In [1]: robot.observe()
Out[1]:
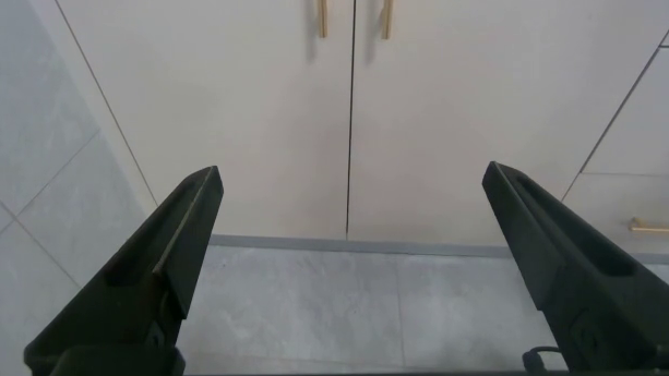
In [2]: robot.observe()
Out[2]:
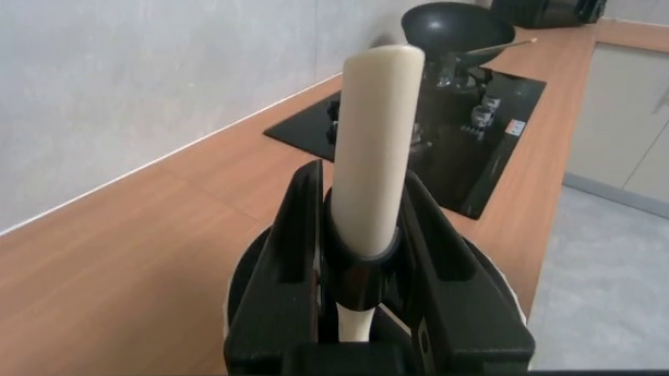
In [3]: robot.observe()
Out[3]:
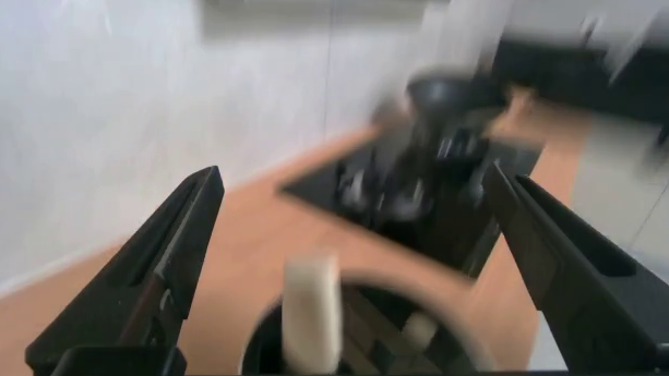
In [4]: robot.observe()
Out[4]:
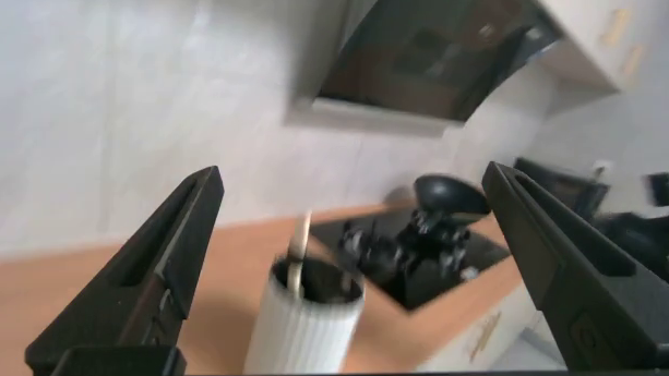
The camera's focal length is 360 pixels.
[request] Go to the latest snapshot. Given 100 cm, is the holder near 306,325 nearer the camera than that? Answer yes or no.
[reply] yes
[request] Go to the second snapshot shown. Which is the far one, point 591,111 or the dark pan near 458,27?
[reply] point 591,111
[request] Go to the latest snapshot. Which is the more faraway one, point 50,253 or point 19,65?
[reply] point 50,253
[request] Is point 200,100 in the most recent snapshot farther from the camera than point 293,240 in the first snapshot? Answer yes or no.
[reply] no
